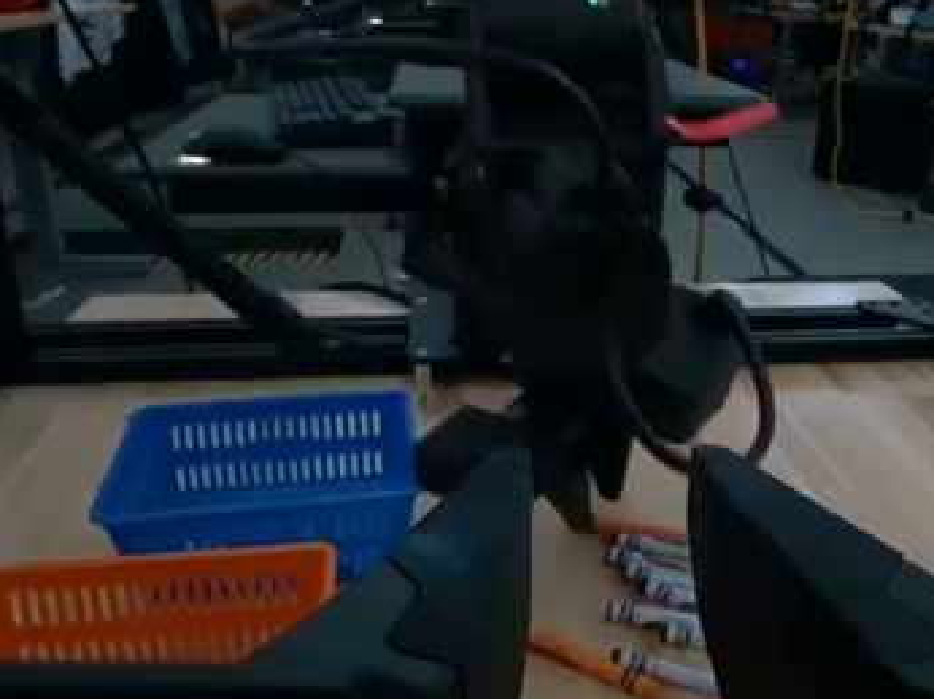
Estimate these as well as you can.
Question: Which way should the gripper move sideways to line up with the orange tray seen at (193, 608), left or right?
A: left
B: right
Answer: A: left

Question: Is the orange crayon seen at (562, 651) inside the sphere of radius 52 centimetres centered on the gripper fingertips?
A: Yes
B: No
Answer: A: Yes

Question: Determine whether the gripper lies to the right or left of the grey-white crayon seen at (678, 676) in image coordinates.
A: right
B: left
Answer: B: left

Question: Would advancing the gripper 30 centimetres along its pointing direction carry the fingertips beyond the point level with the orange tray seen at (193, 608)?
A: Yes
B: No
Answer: A: Yes

